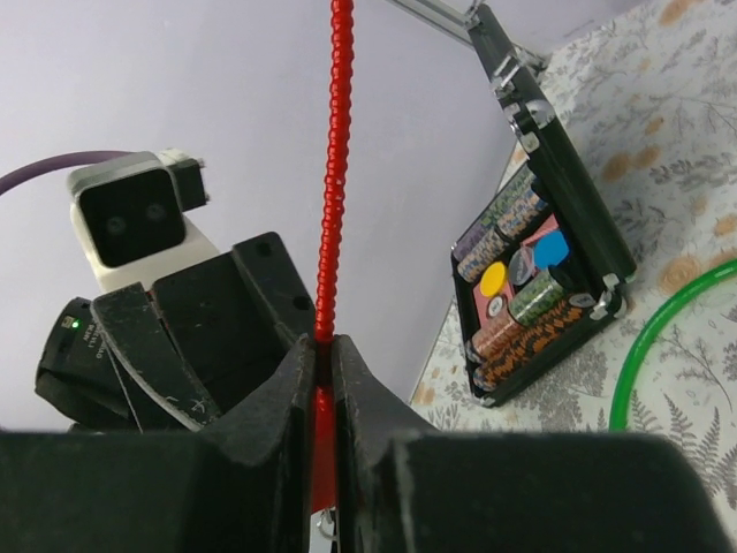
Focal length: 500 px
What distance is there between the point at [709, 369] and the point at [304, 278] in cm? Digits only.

57.8

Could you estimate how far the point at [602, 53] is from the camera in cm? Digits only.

71.5

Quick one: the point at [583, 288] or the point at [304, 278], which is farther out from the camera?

point at [304, 278]

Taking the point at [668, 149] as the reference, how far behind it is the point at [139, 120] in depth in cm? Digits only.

20.3

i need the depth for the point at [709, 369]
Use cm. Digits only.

41.1

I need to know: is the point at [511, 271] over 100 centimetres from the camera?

No.

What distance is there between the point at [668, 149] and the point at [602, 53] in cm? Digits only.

25.0

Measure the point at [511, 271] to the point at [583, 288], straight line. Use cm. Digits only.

14.4

